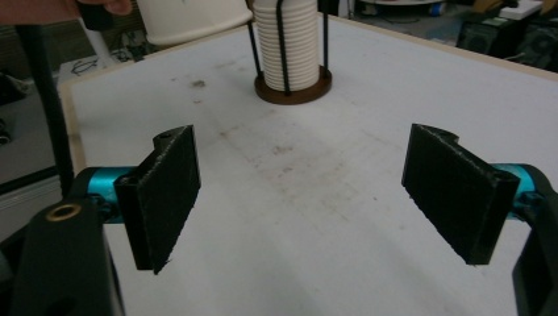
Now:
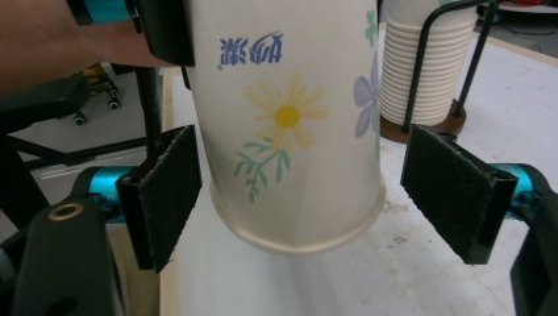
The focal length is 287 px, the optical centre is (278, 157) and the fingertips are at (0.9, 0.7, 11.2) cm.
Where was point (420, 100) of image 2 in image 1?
[291, 67]
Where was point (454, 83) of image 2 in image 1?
[315, 51]
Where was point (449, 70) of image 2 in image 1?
[306, 40]
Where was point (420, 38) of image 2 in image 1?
[277, 17]
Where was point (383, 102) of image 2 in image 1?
[266, 73]
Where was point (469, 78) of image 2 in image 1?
[325, 46]
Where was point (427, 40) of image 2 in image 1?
[281, 17]
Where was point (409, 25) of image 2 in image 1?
[268, 7]
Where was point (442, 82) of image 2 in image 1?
[304, 50]
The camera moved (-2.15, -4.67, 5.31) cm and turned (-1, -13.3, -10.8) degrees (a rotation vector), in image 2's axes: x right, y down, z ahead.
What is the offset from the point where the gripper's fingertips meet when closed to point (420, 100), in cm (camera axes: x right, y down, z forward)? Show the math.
Match in image 1: (291, 67)
Lens distortion: small
With the camera's turn undone = (291, 67) rotated by (1, 13.3, 10.8) degrees = (378, 68)
Shift in x = 378 − 420 = -42 px
Pixels from centre = 378 − 278 = 100 px
Depth = (focal length × move right − pixels from centre × move ahead) ÷ shift = (287 × (-2.15) − 100 × 5.31) ÷ (-42) = (-617.05 − 531) ÷ (-42) = -1148.05 ÷ (-42) = 27.3 cm
Right of the camera = (x − centre x) × depth ÷ focal length = (420 − 278) × 27.3 ÷ 287 = 13.5 cm
Down from the camera = (y − centre y) × depth ÷ focal length = (100 − 157) × 27.3 ÷ 287 = -5.4 cm
From the fingertips = (right, down, depth) − fingertips = (13.5, -5.4, 27.3) − (0.9, 0.7, 11.2) = (12.6, -6.1, 16.1) cm
Between the fingers? no
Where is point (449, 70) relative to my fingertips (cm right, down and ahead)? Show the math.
Match in image 1: (306, 40)
Lens distortion: small
With the camera's turn undone = (306, 40) rotated by (1, 13.3, 10.8) degrees = (400, 41)
Shift in x = 400 − 449 = -49 px
Pixels from centre = 400 − 278 = 122 px
Depth = (focal length × move right − pixels from centre × move ahead) ÷ shift = (287 × (-2.15) − 122 × 5.31) ÷ (-49) = (-617.05 − 647.82) ÷ (-49) = -1264.87 ÷ (-49) = 25.8 cm
Right of the camera = (x − centre x) × depth ÷ focal length = (449 − 278) × 25.8 ÷ 287 = 15.4 cm
Down from the camera = (y − centre y) × depth ÷ focal length = (70 − 157) × 25.8 ÷ 287 = -7.8 cm
From the fingertips = (right, down, depth) − fingertips = (15.4, -7.8, 25.8) − (0.9, 0.7, 11.2) = (14.5, -8.5, 14.6) cm
Between the fingers? no
